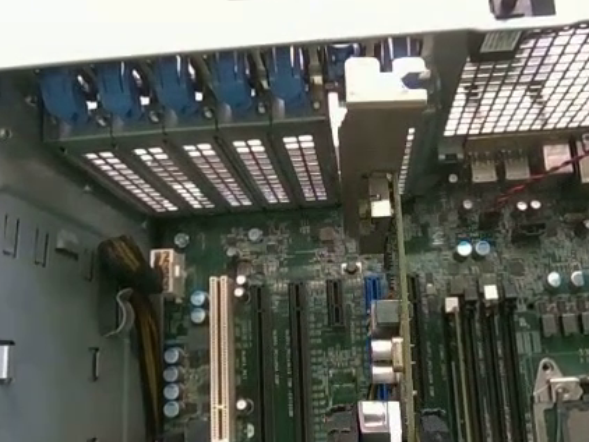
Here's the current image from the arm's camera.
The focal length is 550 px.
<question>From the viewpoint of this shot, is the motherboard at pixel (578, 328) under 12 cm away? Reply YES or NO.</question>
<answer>NO</answer>
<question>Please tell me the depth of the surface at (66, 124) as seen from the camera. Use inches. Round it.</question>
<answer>9</answer>
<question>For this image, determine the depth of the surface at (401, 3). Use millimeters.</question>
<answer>168</answer>
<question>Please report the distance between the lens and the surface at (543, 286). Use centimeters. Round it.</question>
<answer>28</answer>
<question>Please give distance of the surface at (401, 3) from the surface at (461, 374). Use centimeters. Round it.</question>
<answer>19</answer>
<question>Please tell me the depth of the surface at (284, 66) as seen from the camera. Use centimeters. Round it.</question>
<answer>19</answer>
